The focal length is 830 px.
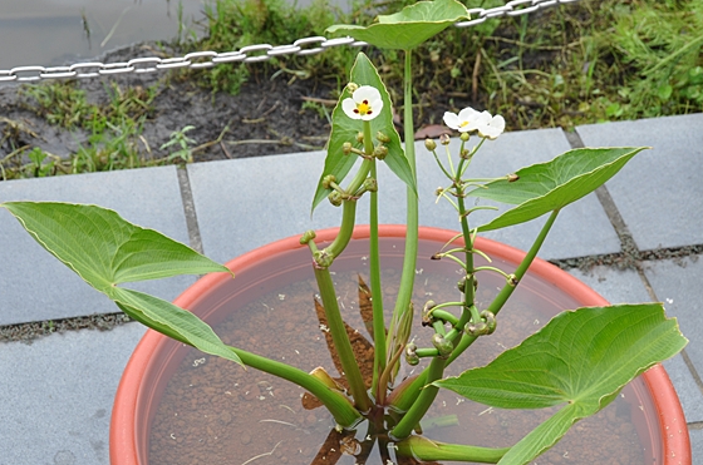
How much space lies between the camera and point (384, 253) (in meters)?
1.32

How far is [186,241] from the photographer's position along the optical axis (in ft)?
5.74

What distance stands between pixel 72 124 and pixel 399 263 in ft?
3.86

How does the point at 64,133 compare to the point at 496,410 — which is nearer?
the point at 496,410

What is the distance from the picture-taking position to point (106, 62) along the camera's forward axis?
2.40m

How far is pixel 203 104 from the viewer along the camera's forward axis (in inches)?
87.1

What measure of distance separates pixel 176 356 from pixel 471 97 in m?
1.33

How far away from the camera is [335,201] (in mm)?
860

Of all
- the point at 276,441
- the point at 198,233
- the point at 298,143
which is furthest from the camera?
the point at 298,143

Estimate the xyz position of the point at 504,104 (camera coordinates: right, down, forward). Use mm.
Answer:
(407, -341, 2213)

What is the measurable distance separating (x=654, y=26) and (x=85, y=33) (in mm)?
1662

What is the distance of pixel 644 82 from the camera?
7.27 feet

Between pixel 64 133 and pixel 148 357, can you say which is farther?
pixel 64 133

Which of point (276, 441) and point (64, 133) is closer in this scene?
point (276, 441)

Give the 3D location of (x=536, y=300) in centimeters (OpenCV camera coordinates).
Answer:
(28, 10, 125)

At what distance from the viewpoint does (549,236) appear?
70.9 inches

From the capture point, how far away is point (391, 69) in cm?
228

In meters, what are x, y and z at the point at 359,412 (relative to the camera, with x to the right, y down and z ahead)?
(0.01, 0.25, 1.13)

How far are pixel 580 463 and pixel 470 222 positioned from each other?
822mm

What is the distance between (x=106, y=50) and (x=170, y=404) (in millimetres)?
1598

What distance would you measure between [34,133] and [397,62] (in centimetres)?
97

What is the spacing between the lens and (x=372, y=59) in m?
2.37

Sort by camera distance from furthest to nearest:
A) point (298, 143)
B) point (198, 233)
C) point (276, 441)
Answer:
1. point (298, 143)
2. point (198, 233)
3. point (276, 441)
